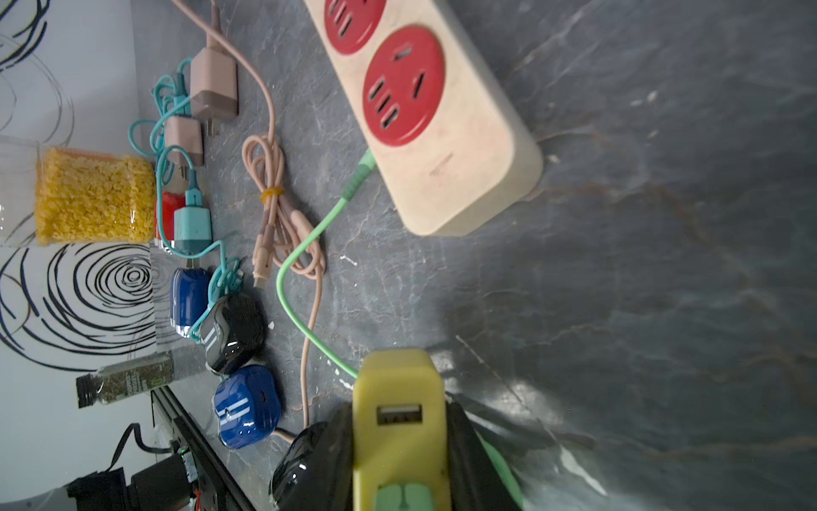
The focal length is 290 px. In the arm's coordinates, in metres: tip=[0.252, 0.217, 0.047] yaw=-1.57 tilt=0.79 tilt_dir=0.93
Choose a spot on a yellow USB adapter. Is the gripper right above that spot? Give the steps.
Yellow USB adapter: at (398, 384)
Spot straight below the gripper: (460, 374)
Gap right in the picture: about 0.011 m (measured parallel to the ground, though from here the point appears left of the landing spot)
Gap up in the picture: about 0.019 m (measured parallel to the ground, though from here the point appears below the landing spot)
Picture right, in the arm's axes = (cos(yaw), sin(yaw)) = (cos(-1.57), sin(-1.57)) = (0.001, -1.000)
Picture up, in the arm's axes = (-sin(yaw), cos(yaw)) = (1.000, 0.001)
Move = gap right * picture right + gap up * picture up = 0.011 * (0.001, -1.000) + 0.019 * (1.000, 0.001) = (0.019, -0.011) m
Target = tip + move = (0.252, 0.217) + (0.019, -0.011) = (0.271, 0.206) m
Distance to move = sqrt(0.019^2 + (-0.011)^2) = 0.022 m
Lined up (within 0.02 m)? 0.022 >= 0.02, so no
